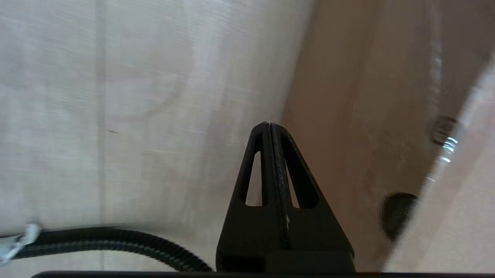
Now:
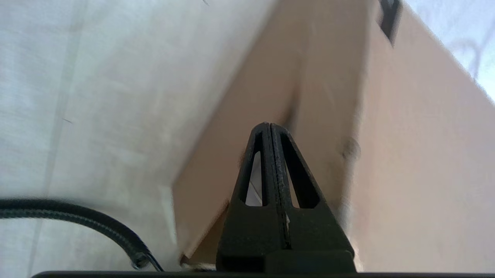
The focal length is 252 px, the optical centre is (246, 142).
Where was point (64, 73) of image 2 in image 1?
[98, 71]
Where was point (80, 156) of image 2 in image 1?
[133, 174]
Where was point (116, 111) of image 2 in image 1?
[166, 112]
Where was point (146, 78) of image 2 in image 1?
[198, 63]
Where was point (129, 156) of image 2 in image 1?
[189, 168]
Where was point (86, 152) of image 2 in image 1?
[138, 168]
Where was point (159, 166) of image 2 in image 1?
[224, 175]
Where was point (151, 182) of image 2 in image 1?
[217, 196]
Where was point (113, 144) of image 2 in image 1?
[168, 155]
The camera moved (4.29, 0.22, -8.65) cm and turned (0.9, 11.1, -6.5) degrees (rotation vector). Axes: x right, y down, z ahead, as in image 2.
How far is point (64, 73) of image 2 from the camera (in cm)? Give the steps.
Same point in image 1: (98, 71)
Lens distortion: small
Without the rotation = (98, 71) rotated by (-0.9, -11.1, 6.5) degrees = (35, 44)
Shift in x = 35 − 64 = -29 px
Pixels from centre = 35 − 246 = -211 px
Depth = (focal length × move right − pixels from centre × move ahead) ÷ shift = (252 × 4.29 − (-211) × (-8.65)) ÷ (-29) = (1081.08 − 1825.15) ÷ (-29) = -744.07 ÷ (-29) = 25.7 cm
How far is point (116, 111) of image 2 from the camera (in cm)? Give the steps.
Same point in image 1: (166, 112)
Lens distortion: small
Without the rotation = (166, 112) rotated by (-0.9, -11.1, 6.5) degrees = (113, 101)
Shift in y = 101 − 111 = -10 px
Pixels from centre = 101 − 142 = -41 px
Depth = (focal length × move down − pixels from centre × move ahead) ÷ shift = (252 × 0.22 − (-41) × (-8.65)) ÷ (-10) = (55.44 − 354.65) ÷ (-10) = -299.21 ÷ (-10) = 29.9 cm
